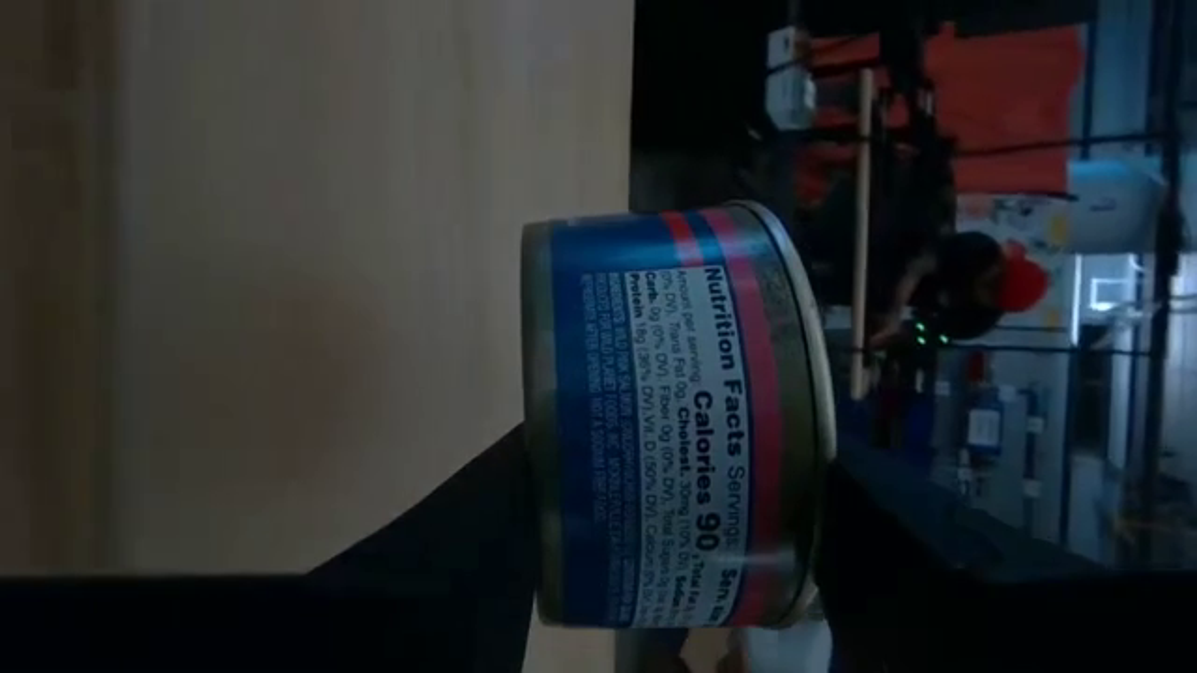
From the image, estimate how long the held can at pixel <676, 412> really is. 6.8 centimeters
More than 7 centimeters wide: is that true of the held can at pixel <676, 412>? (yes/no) no
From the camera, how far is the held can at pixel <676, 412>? 8.8 centimeters
